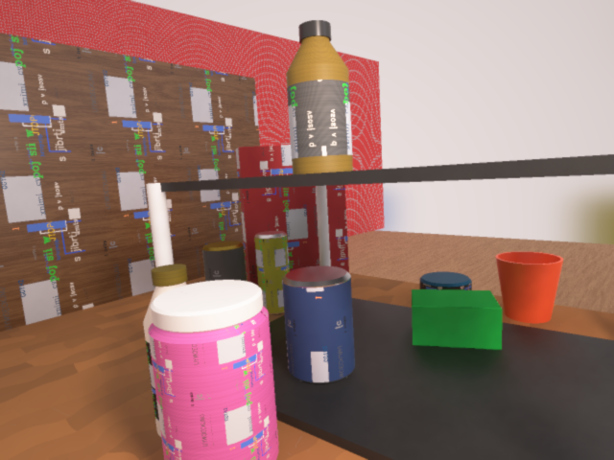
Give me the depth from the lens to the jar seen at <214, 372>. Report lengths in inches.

10 inches

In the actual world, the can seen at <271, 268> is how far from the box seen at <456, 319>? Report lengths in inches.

11 inches

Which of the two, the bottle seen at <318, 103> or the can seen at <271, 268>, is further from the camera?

the can

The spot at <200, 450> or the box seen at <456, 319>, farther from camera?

the box seen at <456, 319>

